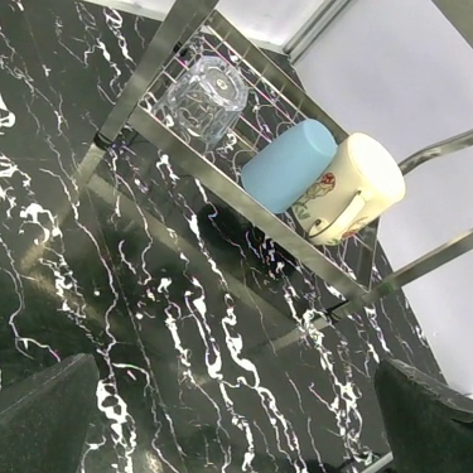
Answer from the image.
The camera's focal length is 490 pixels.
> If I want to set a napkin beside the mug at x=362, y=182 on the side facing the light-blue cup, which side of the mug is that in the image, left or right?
Left.
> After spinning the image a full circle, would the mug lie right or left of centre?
Right.
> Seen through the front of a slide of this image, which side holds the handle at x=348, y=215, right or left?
Right.
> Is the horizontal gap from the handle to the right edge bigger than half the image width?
No.
